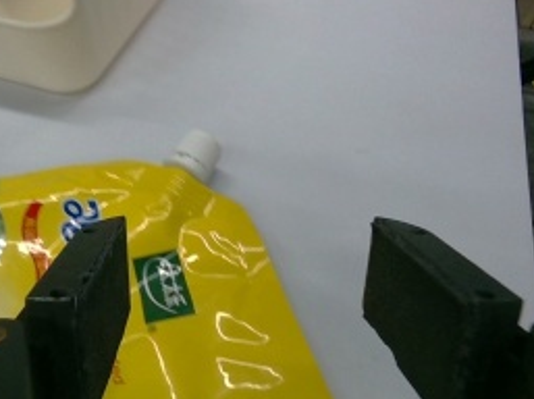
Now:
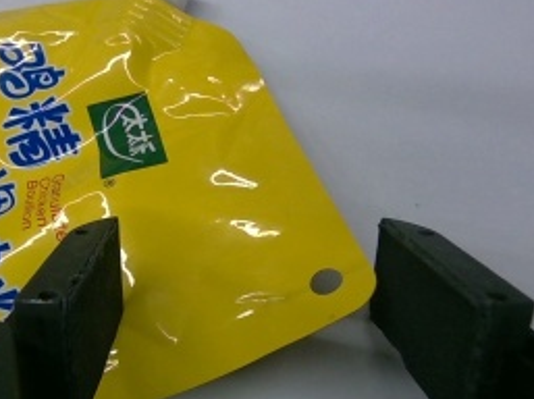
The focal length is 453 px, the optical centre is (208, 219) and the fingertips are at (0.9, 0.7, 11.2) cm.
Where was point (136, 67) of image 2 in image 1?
[170, 229]
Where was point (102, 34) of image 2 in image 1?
[145, 199]
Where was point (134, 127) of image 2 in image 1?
[167, 279]
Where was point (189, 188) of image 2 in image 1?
[212, 338]
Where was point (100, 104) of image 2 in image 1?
[142, 258]
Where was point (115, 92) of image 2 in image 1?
[154, 248]
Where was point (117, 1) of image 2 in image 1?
[157, 173]
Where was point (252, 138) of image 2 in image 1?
[257, 297]
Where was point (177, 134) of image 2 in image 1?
[202, 289]
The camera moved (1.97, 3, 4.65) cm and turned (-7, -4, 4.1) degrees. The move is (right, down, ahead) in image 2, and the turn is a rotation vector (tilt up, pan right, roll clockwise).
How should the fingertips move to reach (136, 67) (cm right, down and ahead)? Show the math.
Same point in image 1: (170, 229)
Lens distortion: small
Corrected for the turn = (170, 229) rotated by (7, 4, -4.1) degrees = (200, 175)
Parallax in y = 175 - 67 = 108 px
Pixels from centre = 175 - 219 = -44 px
Depth = (focal length * move down - pixels from centre * move ahead) / parallax = (453 * 3 - (-44) * 4.65) / 108 = (1359 - (-204.6)) / 108 = 1563.6 / 108 = 14.5 cm
Right of the camera = (x - centre x) * depth / focal length = (136 - 208) * 14.5 / 453 = -2.3 cm
Down from the camera = (y - centre y) * depth / focal length = (67 - 219) * 14.5 / 453 = -4.9 cm
From the fingertips = (right, down, depth) - fingertips = (-2.3, -4.9, 14.5) - (0.9, 0.7, 11.2) = (-3.2, -5.6, 3.3) cm
Is that point where the fingertips would close? no
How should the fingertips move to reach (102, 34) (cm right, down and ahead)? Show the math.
Same point in image 1: (145, 199)
Lens distortion: small
Corrected for the turn = (145, 199) rotated by (7, 4, -4.1) degrees = (173, 147)
Parallax in y = 147 - 34 = 113 px
Pixels from centre = 147 - 219 = -72 px
Depth = (focal length * move down - pixels from centre * move ahead) / parallax = (453 * 3 - (-72) * 4.65) / 113 = (1359 - (-334.8)) / 113 = 1693.8 / 113 = 15.0 cm
Right of the camera = (x - centre x) * depth / focal length = (102 - 208) * 15.0 / 453 = -3.5 cm
Down from the camera = (y - centre y) * depth / focal length = (34 - 219) * 15.0 / 453 = -6.1 cm
From the fingertips = (right, down, depth) - fingertips = (-3.5, -6.1, 15.0) - (0.9, 0.7, 11.2) = (-4.4, -6.8, 3.8) cm
Is that point where the fingertips would close? no
